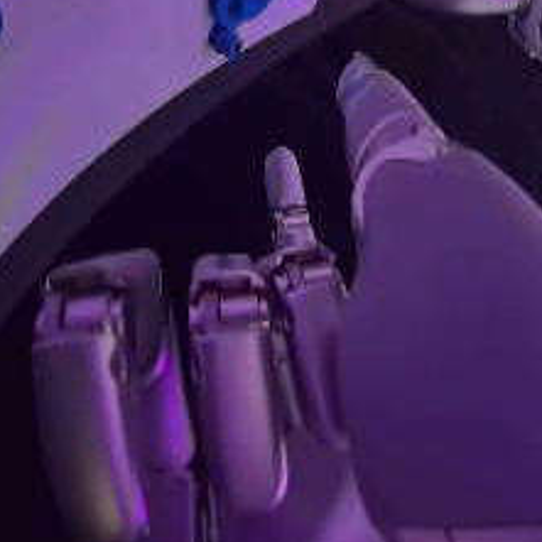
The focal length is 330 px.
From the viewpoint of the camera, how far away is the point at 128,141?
26.0cm

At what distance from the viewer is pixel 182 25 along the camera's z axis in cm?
19.5

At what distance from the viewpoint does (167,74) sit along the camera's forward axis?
0.731 ft

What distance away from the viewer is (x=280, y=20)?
0.301 metres

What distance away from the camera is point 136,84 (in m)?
0.201

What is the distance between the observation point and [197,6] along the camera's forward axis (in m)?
0.190

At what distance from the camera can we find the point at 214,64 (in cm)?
26.3

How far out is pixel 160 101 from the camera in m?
0.237

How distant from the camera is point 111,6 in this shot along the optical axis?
138 millimetres
